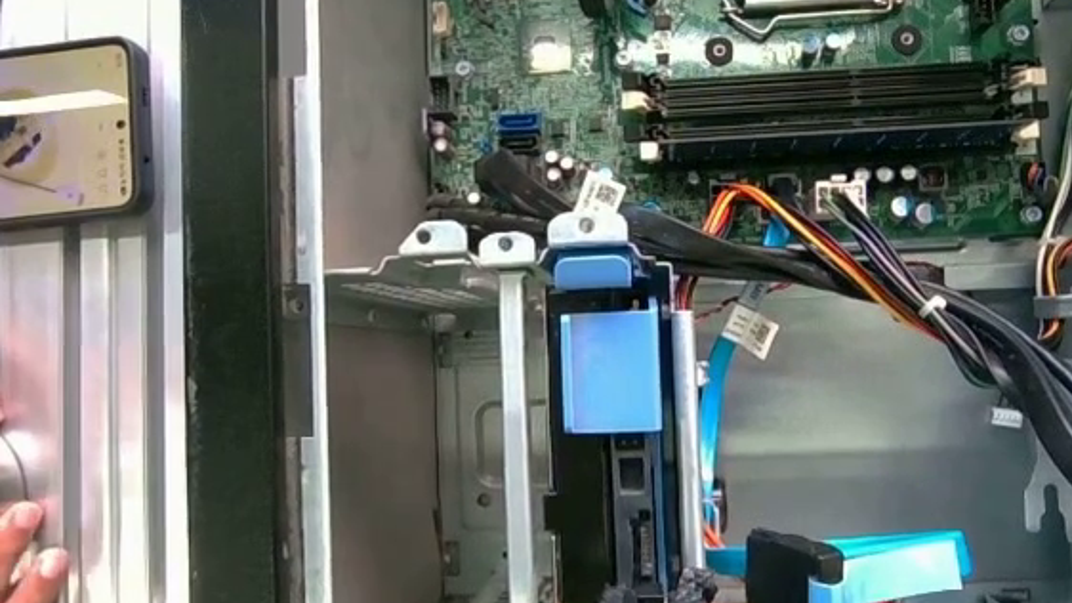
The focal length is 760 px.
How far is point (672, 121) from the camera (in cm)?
30.1
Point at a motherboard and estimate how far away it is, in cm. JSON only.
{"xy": [763, 29], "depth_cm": 30.2}
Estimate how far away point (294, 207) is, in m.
0.158
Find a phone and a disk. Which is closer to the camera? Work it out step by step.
Phone: pixel (75, 134), depth ≈ 32.8 cm
Disk: pixel (611, 487), depth ≈ 16.8 cm
Compare the depths: 16.8 < 32.8
Closer: disk
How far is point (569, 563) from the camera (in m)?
0.167
